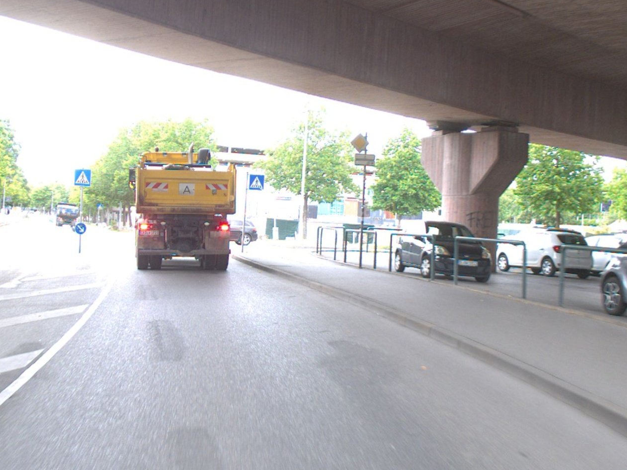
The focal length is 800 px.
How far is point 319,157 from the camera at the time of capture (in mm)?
61891

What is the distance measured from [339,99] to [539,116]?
6.95 m

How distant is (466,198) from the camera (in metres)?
27.7

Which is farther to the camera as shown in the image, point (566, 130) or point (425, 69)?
point (566, 130)

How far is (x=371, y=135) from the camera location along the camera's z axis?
2326 centimetres

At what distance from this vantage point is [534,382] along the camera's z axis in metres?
7.55

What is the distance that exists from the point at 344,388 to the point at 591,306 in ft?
27.2

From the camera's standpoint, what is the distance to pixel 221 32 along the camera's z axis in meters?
19.4

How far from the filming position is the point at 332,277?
18770 millimetres

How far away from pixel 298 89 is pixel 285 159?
3786 centimetres

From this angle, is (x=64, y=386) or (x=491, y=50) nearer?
(x=64, y=386)

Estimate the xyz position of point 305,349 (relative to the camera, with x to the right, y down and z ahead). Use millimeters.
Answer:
(-92, 1247, 9197)

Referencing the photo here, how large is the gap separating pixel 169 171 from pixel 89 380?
59.8ft

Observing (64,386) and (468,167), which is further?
(468,167)

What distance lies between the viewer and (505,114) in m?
26.7

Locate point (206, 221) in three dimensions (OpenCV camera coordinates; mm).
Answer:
(-2816, -351, 21113)

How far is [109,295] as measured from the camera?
48.1 ft

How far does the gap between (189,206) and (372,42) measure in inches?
278

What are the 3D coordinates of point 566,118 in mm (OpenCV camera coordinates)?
(8839, -3871, 28250)

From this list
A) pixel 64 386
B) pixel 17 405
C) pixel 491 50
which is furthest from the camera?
pixel 491 50

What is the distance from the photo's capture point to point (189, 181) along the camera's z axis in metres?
20.3

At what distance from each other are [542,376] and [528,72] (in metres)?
21.5

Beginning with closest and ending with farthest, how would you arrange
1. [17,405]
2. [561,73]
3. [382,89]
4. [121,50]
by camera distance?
[17,405] → [121,50] → [382,89] → [561,73]
